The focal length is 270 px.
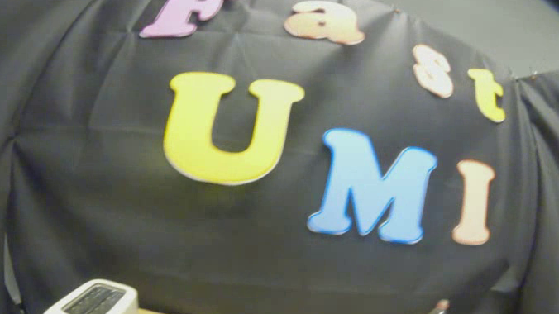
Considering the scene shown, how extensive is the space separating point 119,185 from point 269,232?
41.2 centimetres

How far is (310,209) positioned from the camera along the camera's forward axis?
0.647 m

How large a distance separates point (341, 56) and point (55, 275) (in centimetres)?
117.0

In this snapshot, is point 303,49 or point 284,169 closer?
point 284,169

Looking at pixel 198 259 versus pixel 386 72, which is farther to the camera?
pixel 386 72

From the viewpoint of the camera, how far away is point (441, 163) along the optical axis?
719 mm

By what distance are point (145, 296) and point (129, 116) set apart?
1.868 ft

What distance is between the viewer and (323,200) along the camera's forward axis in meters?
0.653

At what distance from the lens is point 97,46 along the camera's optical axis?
625 millimetres

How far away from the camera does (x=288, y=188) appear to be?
64.2cm

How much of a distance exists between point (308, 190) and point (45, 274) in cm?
89.0

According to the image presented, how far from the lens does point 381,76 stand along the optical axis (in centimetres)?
74.2

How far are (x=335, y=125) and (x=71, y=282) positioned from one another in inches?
37.28

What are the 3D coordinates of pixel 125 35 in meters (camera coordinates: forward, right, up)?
(0.649, -0.451, 0.472)

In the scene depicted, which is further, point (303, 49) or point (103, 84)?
point (303, 49)

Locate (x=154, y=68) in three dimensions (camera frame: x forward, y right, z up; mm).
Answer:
(641, -328, 297)

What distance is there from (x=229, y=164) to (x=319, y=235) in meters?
0.304

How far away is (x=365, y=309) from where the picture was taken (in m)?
0.643

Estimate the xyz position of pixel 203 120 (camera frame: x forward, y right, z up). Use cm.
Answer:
(63.5, -18.2, 10.9)

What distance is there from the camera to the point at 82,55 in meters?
0.607

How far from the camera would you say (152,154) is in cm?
60.0
